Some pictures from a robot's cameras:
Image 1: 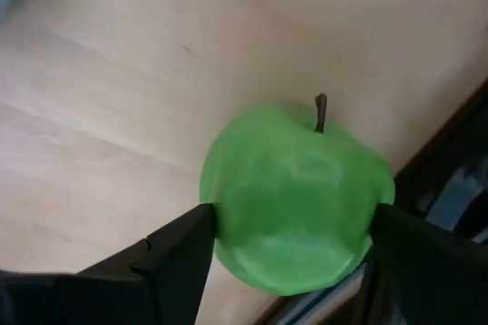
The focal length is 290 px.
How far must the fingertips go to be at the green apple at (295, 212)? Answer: 0.022 metres
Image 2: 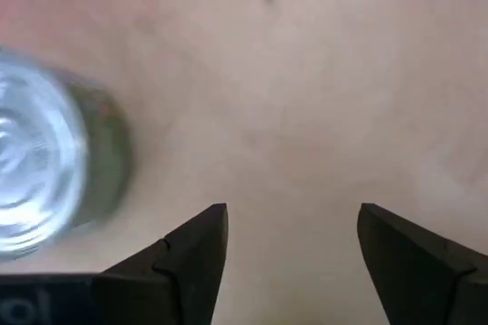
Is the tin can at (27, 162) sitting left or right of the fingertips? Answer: left
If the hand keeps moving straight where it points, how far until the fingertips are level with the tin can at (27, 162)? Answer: 0.019 metres
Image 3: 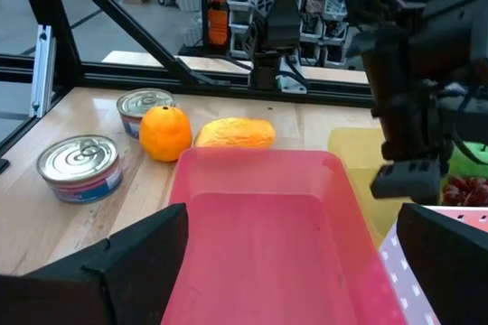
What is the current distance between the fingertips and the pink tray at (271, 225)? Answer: 0.253 metres
